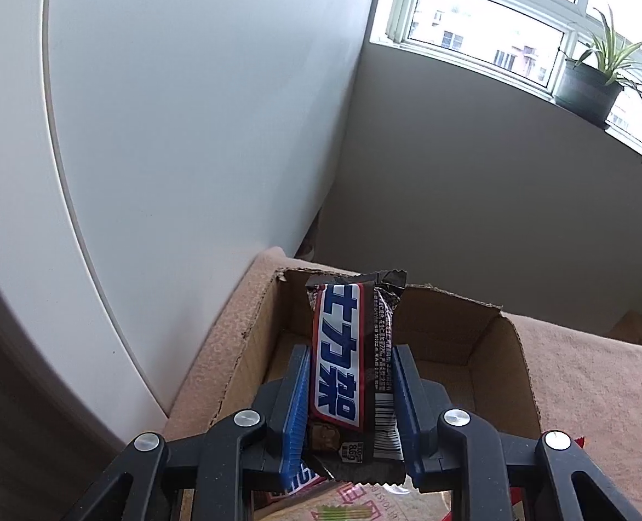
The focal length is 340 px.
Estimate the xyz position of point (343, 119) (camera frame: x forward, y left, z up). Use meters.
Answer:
(0.595, -0.038, 0.266)

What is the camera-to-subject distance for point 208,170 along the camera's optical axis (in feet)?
0.633

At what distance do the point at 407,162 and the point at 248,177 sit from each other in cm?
48.9

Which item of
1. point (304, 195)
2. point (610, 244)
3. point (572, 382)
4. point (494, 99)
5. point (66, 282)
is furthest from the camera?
point (610, 244)

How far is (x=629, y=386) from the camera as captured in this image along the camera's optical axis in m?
0.228

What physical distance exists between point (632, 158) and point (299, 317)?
80.1 centimetres

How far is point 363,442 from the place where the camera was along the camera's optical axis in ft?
0.315

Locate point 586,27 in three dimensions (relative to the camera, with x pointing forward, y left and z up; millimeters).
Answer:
(794, -1054, 980)

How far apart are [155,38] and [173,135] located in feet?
0.168

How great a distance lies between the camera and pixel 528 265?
0.730 metres

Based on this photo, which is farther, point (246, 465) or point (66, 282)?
point (66, 282)

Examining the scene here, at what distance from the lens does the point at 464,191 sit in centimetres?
67.0

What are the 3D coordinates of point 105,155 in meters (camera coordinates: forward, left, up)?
(0.103, 0.081, 0.039)

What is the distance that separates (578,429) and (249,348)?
0.272 meters

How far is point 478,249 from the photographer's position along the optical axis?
29.25 inches

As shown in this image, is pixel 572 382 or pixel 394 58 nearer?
pixel 572 382

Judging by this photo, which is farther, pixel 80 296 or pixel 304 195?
pixel 304 195

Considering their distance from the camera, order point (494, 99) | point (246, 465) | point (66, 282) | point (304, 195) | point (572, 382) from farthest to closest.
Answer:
point (494, 99) → point (304, 195) → point (572, 382) → point (66, 282) → point (246, 465)

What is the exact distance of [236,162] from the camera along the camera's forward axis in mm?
230

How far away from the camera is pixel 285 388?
9.1cm

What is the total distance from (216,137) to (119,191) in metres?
0.086

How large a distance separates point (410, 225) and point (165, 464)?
74.3 cm

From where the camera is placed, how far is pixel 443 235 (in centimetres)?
74.6
